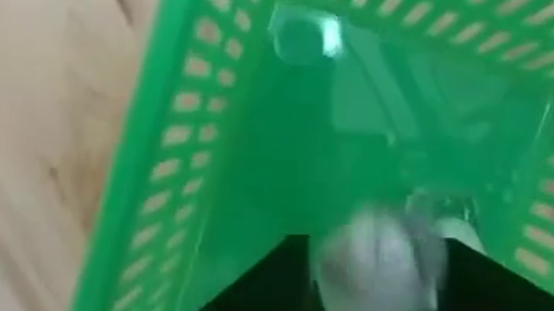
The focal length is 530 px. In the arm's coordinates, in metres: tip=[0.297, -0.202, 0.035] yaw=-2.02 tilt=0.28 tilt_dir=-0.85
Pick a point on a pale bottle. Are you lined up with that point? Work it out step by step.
Pale bottle: at (372, 282)
Going straight down, the gripper lands at: (373, 257)
Error right in the picture ≈ -0.002 m
Error up in the picture ≈ -0.002 m
Picture right, in the arm's axes = (cos(yaw), sin(yaw)) = (cos(-2.02), sin(-2.02)) = (-0.434, -0.901)
Picture up, in the arm's axes = (-sin(yaw), cos(yaw)) = (0.901, -0.434)
Move = error right * picture right + error up * picture up = -0.002 * (-0.434, -0.901) + (-0.002) * (0.901, -0.434) = (-0.001, 0.003) m
Target = tip + move = (0.297, -0.202) + (-0.001, 0.003) = (0.296, -0.199) m
Length of the move = sqrt((-0.001)^2 + 0.003^2) = 0.003 m
Lined up (within 0.02 m)? 0.003 < 0.02, so yes
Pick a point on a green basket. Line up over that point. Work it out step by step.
Green basket: at (194, 150)
Going straight down, the gripper lands at: (373, 257)
Error right in the picture ≈ -0.038 m
Error up in the picture ≈ 0.021 m
Picture right, in the arm's axes = (cos(yaw), sin(yaw)) = (cos(-2.02), sin(-2.02)) = (-0.434, -0.901)
Picture up, in the arm's axes = (-sin(yaw), cos(yaw)) = (0.901, -0.434)
Move = error right * picture right + error up * picture up = -0.038 * (-0.434, -0.901) + 0.021 * (0.901, -0.434) = (0.035, 0.025) m
Target = tip + move = (0.297, -0.202) + (0.035, 0.025) = (0.332, -0.177) m
Length of the move = sqrt(0.035^2 + 0.025^2) = 0.043 m
Lined up already (within 0.02 m)? 0.043 >= 0.02, so no
